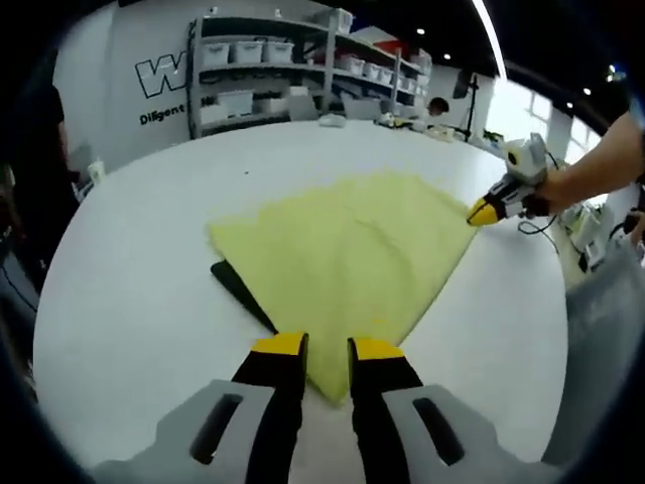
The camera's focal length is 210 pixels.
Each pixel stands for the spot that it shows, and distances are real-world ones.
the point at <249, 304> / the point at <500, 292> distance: 265 mm
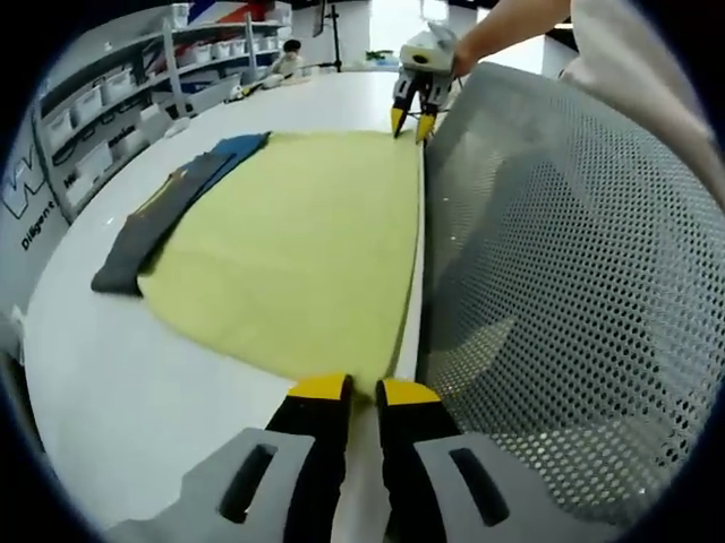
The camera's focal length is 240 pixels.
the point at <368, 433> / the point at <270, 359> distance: 72 mm
